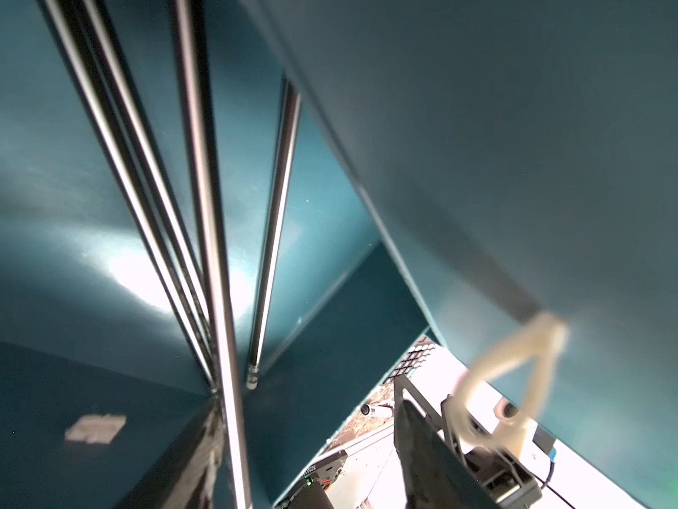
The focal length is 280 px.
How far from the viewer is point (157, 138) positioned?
0.09 metres

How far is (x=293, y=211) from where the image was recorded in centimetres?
14.0

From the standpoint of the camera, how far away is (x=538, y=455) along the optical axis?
307mm

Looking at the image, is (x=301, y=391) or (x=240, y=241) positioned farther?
(x=301, y=391)

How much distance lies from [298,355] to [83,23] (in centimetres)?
16.1

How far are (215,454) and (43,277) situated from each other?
8.6 centimetres

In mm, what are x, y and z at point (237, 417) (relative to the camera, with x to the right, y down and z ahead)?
(-33, 49, 89)

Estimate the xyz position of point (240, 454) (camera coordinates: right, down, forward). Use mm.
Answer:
(-32, 61, 89)

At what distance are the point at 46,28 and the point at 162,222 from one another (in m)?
0.06

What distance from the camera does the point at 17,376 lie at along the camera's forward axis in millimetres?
88

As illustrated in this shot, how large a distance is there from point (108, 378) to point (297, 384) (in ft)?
0.30

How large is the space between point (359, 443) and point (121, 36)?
635 millimetres

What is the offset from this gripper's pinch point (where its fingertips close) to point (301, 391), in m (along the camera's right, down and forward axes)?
(-0.011, 0.022, 0.066)

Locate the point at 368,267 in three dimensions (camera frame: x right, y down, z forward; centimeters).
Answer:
(1.7, 0.8, 18.1)

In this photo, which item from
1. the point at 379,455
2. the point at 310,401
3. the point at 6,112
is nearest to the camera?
the point at 6,112

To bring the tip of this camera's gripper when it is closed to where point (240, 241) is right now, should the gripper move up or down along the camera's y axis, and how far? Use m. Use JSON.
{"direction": "up", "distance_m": 0.056}

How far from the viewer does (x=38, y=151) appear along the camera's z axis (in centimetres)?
7.7

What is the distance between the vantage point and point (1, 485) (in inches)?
2.73

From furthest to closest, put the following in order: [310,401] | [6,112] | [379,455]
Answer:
[379,455] → [310,401] → [6,112]

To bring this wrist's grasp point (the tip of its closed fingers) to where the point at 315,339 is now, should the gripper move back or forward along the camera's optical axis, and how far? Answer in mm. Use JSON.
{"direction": "forward", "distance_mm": 78}

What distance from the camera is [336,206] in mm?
155

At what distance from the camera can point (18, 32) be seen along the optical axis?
0.07 meters

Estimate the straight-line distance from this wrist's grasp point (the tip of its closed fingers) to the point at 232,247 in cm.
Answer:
7.7

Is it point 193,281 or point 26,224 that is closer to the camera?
point 26,224

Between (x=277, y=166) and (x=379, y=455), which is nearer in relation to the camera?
(x=277, y=166)

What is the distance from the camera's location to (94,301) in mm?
105
